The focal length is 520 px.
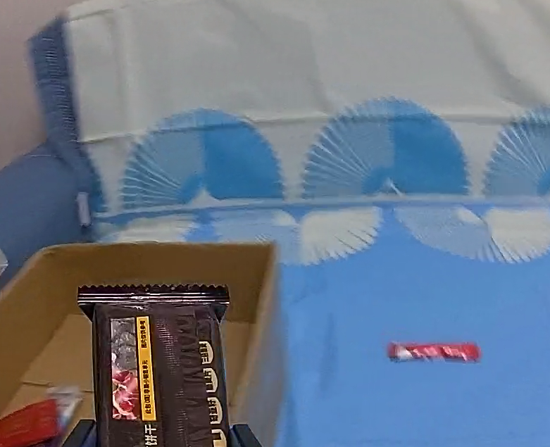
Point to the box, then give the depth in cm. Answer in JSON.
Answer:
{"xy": [262, 318], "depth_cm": 43.0}

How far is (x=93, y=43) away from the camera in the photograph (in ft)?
2.67

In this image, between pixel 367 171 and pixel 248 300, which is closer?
pixel 248 300

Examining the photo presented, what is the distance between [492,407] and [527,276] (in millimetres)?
257

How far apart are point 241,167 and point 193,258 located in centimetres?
30.9

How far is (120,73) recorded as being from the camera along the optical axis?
2.689 ft

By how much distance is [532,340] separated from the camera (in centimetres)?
55.1

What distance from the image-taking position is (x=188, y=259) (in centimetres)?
56.8

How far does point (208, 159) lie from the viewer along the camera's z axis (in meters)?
0.84

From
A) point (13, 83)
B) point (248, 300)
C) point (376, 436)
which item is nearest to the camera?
point (376, 436)

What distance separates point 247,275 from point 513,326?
325 millimetres

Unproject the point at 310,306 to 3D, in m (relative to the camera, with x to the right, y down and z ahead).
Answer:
(0.045, 0.102, 0.655)

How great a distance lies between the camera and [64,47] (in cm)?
81.8

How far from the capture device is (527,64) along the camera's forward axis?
0.75 m

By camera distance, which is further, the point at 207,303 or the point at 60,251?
the point at 60,251

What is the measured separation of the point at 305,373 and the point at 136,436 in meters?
0.45

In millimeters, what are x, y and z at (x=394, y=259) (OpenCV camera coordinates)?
(169, 46, 732)

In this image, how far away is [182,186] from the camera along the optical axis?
856 millimetres
